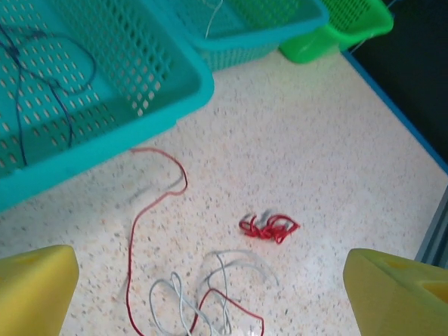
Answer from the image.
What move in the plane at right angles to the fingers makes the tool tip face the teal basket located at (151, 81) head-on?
Lining up the fingers on the teal basket located at (151, 81) means moving them 60 millimeters left and 4 millimeters up.
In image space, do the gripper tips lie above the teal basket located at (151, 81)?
Nope.
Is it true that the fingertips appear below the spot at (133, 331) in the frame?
Nope.
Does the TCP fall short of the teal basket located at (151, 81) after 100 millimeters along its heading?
yep
